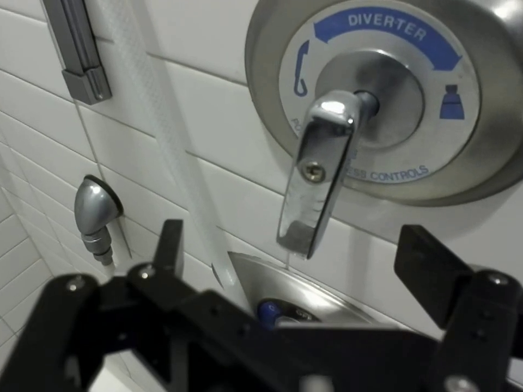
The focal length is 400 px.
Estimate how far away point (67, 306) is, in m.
0.097
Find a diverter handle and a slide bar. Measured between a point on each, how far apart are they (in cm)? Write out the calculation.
Diverter handle: at (309, 190), depth ≈ 15.6 cm
Slide bar: at (75, 48), depth ≈ 29.1 cm
Offset in the image plane ≈ 17.6 cm
Depth offset = 29.1 - 15.6 = 13.5 cm
Distance = √(offset in the image plane² + depth offset²) = √(17.6² + 13.5²) = 22.2 cm
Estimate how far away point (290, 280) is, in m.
0.327
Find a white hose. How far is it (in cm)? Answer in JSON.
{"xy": [193, 179], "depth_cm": 31.9}
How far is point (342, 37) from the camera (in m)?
0.168
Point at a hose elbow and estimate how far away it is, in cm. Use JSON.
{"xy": [95, 209], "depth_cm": 45.7}
